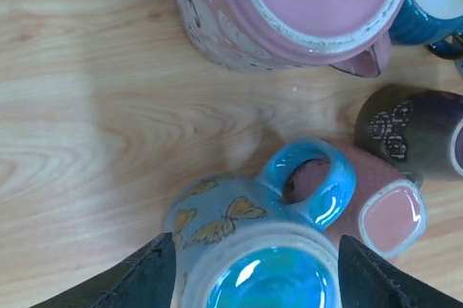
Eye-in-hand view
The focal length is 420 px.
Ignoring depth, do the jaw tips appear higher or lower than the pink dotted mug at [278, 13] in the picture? The jaw tips are lower in the picture.
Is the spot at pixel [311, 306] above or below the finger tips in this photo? The spot at pixel [311, 306] appears below the finger tips in the photo.
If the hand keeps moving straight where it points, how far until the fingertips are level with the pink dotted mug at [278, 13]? 0.073 meters or so.
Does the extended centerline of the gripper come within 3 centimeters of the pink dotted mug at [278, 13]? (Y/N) N
